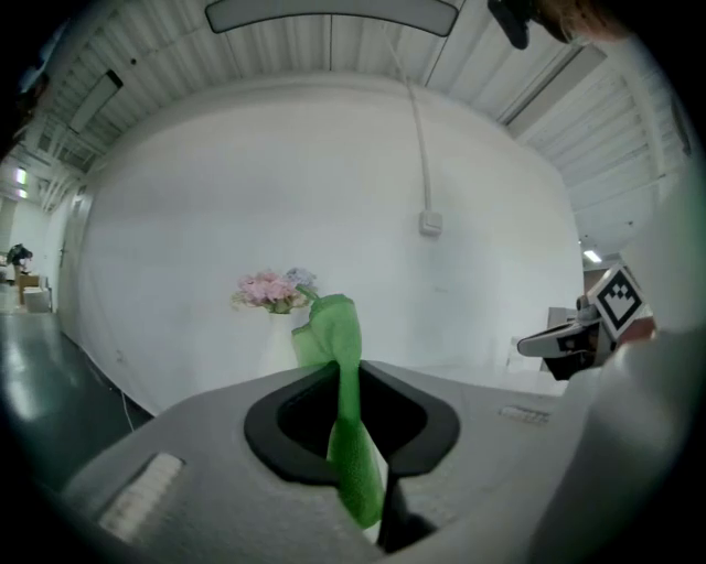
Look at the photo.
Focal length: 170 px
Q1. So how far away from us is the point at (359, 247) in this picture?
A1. 61.2 cm.

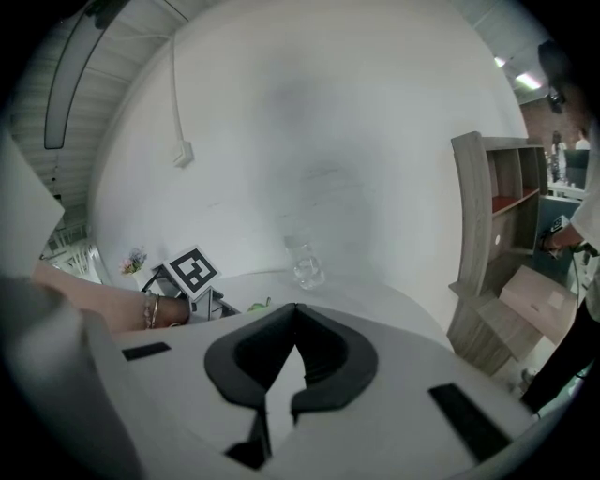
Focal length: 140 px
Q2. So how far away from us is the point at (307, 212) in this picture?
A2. 46.2 cm.

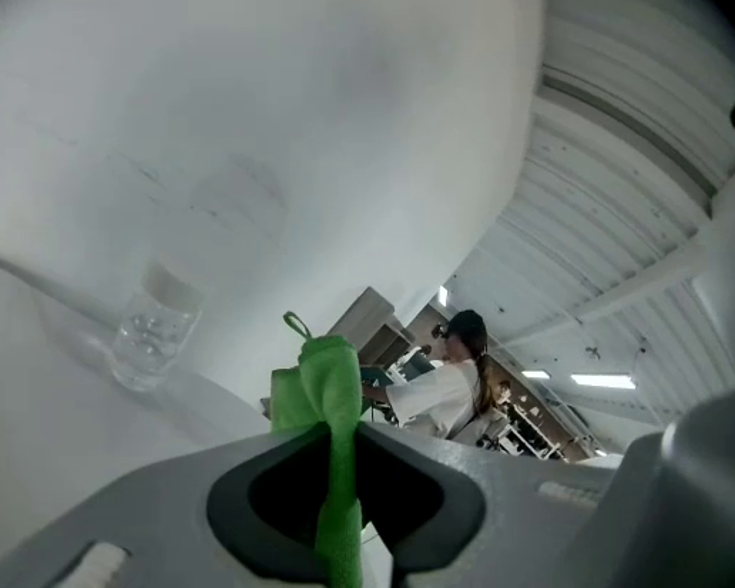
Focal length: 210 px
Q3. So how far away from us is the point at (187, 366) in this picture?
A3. 37.0 cm.

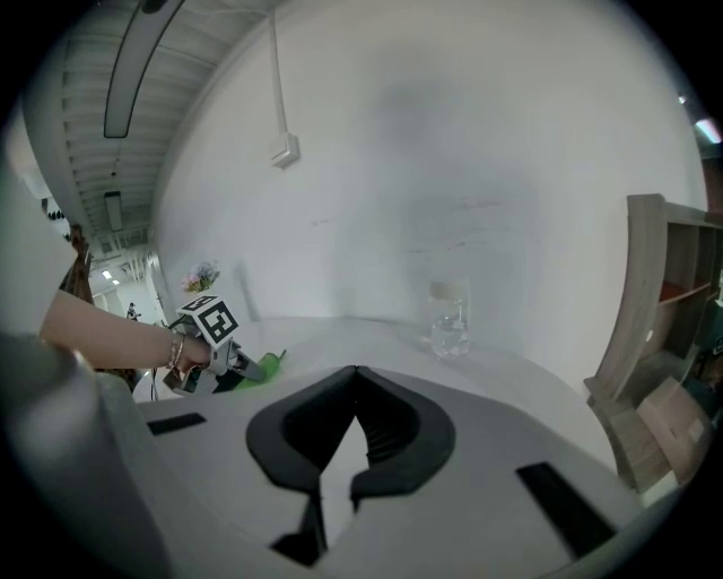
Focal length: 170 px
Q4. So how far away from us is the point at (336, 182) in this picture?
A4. 43.4 cm.

